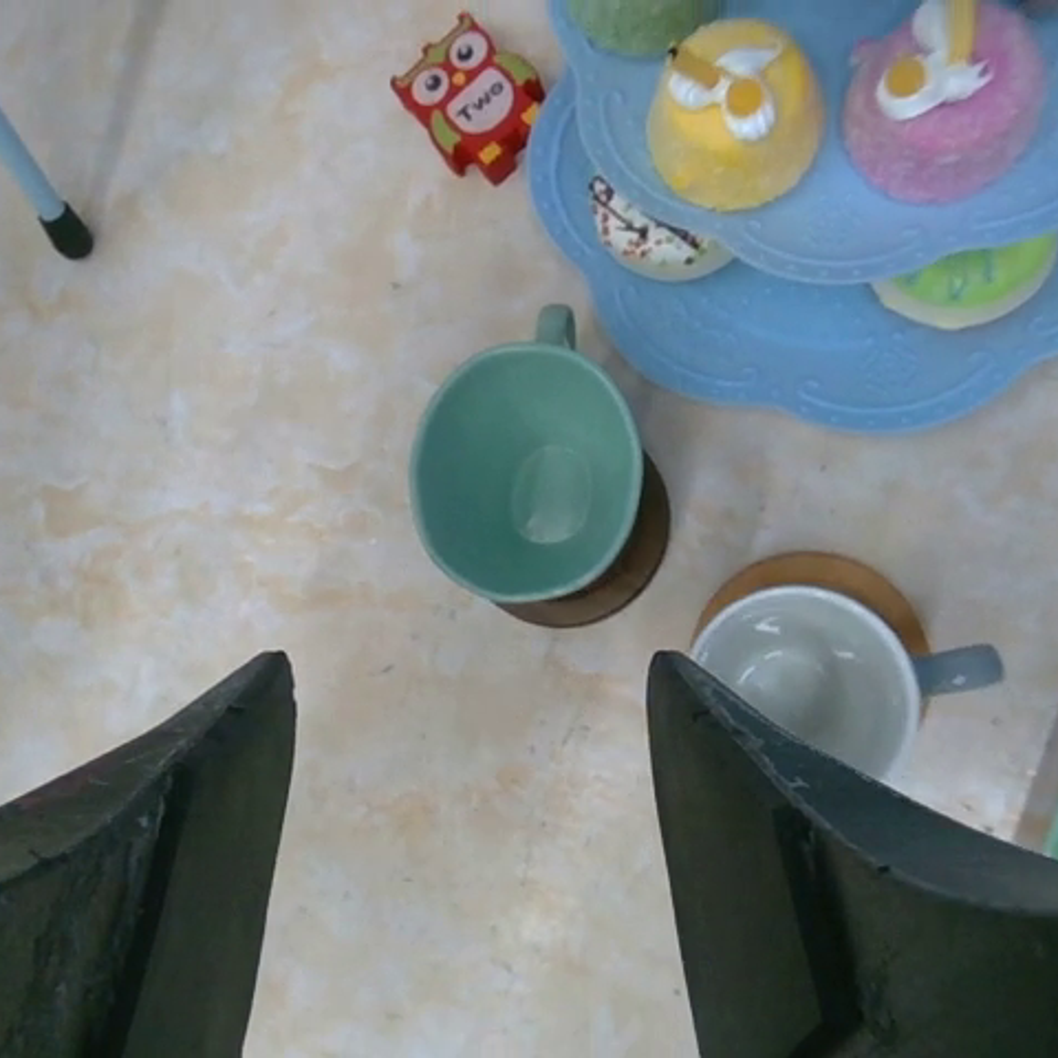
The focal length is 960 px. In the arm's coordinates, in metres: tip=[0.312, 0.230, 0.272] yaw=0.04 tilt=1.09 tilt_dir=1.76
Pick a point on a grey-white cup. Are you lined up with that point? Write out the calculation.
Grey-white cup: at (796, 649)
Going straight down, the gripper lands at: (647, 703)
Gap right in the picture ≈ 0.059 m
Gap up in the picture ≈ 0.020 m
Picture right, in the arm's axes = (cos(yaw), sin(yaw)) = (cos(0.04), sin(0.04)) = (0.999, 0.040)
Picture up, in the arm's axes = (-sin(yaw), cos(yaw)) = (-0.040, 0.999)
Move = gap right × picture right + gap up × picture up = 0.059 × (0.999, 0.040) + 0.020 × (-0.040, 0.999) = (0.058, 0.022) m
New position = tip + move = (0.312, 0.230) + (0.058, 0.022) = (0.370, 0.252) m
Distance to move = √(0.058² + 0.022²) = 0.062 m
Lined up (within 0.02 m)? 0.062 ≥ 0.02, so no
